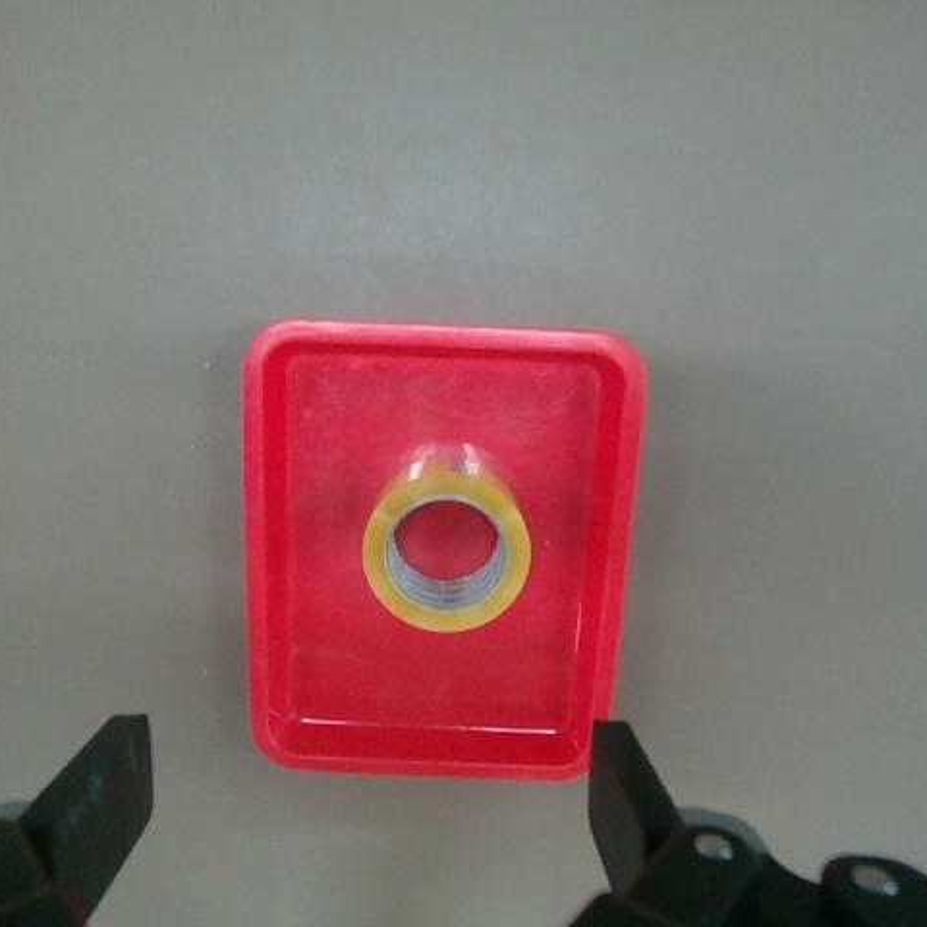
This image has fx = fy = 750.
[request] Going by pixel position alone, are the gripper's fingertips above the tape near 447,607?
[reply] No.
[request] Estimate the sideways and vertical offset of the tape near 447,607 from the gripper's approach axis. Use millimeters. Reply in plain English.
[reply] The in-plane displacement from the gripper axis to the tape near 447,607 amounts to 27mm to the right and 76mm down.
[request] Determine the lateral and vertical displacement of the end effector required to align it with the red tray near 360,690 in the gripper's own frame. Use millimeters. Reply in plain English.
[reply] In the tool frame, pointing the fingers straight at the red tray near 360,690 calls for a shift of 38mm to the left and 159mm down.
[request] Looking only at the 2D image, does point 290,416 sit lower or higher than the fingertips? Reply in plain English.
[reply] Point 290,416 is higher in the 2D image.
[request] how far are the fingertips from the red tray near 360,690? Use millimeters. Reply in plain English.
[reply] From the fingertips, the distance to the red tray near 360,690 comes to 428mm.
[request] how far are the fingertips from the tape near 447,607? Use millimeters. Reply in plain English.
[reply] From the fingertips, the distance to the tape near 447,607 comes to 348mm.
